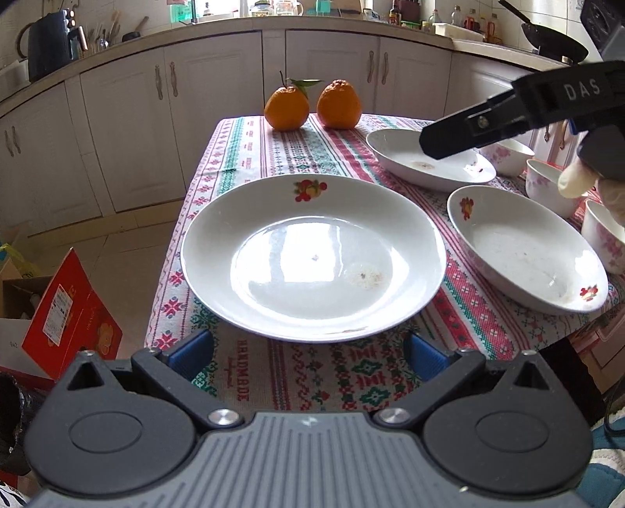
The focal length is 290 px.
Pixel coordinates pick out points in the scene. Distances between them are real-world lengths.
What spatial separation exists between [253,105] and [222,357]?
1.092 m

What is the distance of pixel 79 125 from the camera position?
0.816 metres

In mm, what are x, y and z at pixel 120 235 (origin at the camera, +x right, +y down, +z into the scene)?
(-901, -128, 1178)

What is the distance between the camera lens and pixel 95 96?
0.768 meters

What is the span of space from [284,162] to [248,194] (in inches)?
5.61

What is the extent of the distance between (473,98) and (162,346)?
52.50 inches

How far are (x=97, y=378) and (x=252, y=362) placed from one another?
0.094 metres

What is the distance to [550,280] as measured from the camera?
197 mm

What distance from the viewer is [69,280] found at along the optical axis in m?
0.533

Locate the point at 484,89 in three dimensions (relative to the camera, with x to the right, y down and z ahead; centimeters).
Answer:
(70.6, -69.8, 86.0)

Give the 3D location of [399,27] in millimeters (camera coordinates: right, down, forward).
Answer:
(359, -939, 836)

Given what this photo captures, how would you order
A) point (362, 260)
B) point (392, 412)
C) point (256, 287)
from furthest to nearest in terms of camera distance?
point (362, 260), point (256, 287), point (392, 412)

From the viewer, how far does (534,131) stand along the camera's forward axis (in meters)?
0.689

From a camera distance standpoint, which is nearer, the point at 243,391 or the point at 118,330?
the point at 243,391

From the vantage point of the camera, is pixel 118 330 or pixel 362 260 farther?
pixel 118 330

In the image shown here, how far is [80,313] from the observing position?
0.567m

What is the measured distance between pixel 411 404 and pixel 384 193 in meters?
0.208

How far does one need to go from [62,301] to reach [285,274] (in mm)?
640

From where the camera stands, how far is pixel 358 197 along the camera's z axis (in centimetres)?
25.5

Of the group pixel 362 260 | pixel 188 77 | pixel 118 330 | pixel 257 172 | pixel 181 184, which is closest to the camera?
pixel 362 260

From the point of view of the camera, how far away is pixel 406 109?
1127 mm

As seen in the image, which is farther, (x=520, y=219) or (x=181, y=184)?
(x=181, y=184)

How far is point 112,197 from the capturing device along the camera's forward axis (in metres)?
1.078
